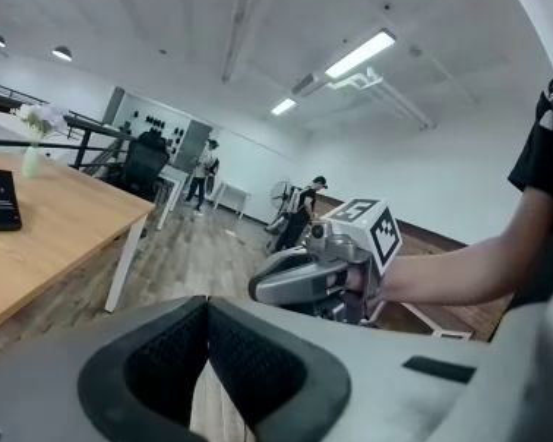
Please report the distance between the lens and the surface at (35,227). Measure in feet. About 1.1 feet.
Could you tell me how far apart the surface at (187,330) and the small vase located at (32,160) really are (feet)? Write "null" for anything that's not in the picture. Estimated: 3.2 feet.
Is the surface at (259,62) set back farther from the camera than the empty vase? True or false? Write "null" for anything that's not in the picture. null
